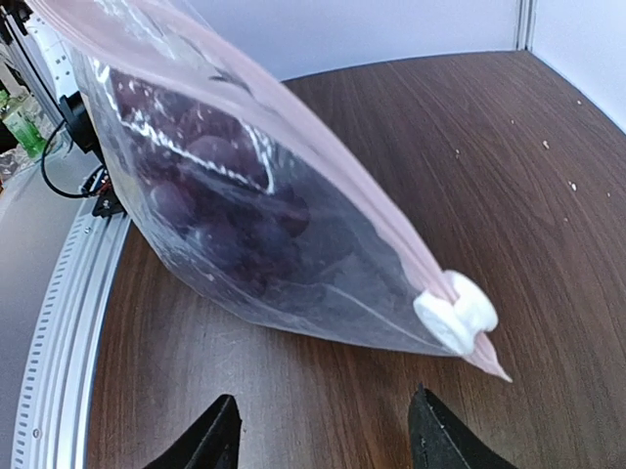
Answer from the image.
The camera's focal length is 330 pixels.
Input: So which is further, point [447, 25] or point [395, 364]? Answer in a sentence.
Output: Ranking point [447, 25] and point [395, 364] by depth, the farther comes out as point [447, 25].
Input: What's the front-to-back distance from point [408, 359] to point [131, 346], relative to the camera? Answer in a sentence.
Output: Taking point [408, 359] as the reference, point [131, 346] is farther away by 4.6cm.
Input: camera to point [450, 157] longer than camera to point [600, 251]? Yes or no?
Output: Yes
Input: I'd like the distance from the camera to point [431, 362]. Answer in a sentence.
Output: Along the camera's viewing axis, point [431, 362] is 22.0cm out.
